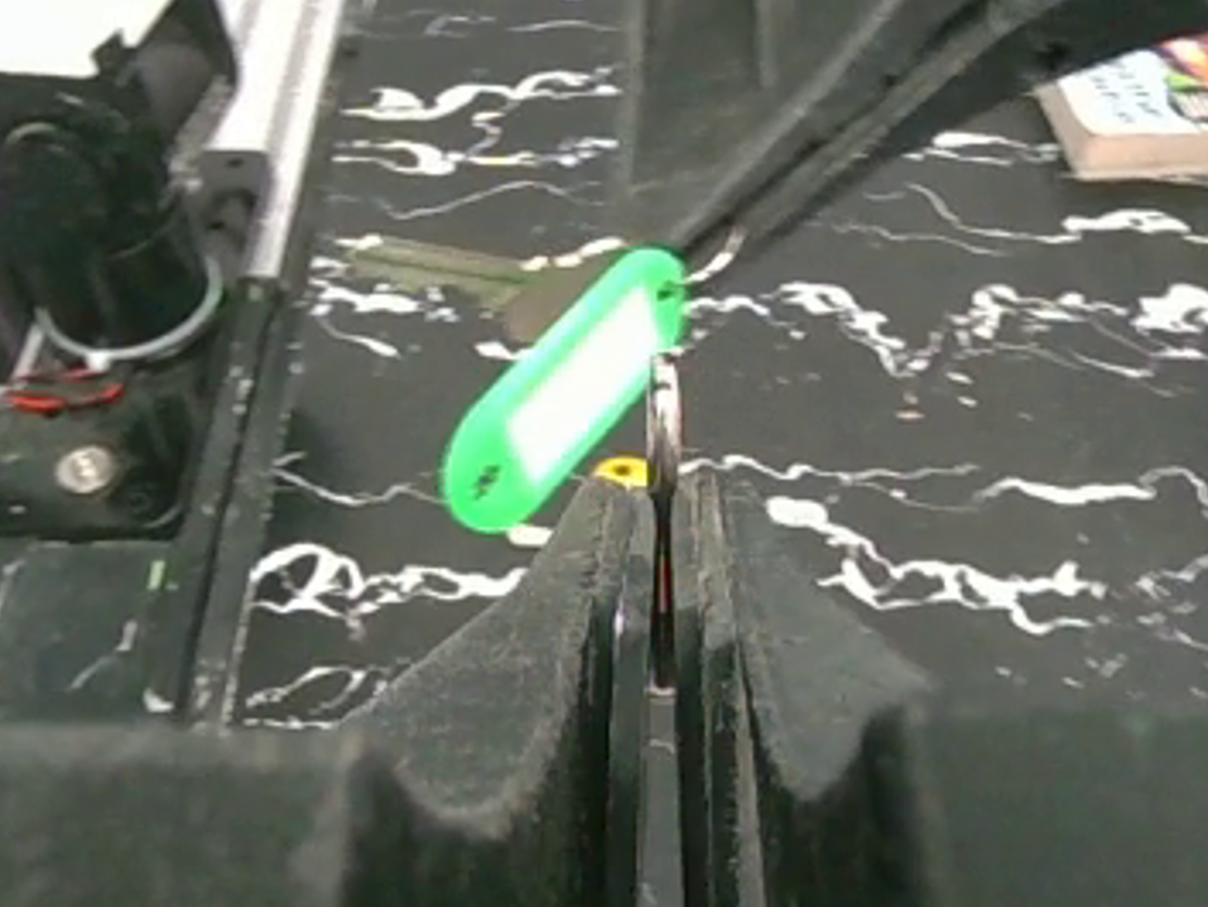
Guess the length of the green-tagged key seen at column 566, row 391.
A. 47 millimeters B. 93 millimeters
A. 47 millimeters
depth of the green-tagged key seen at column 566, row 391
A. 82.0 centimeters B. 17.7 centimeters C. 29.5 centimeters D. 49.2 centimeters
B. 17.7 centimeters
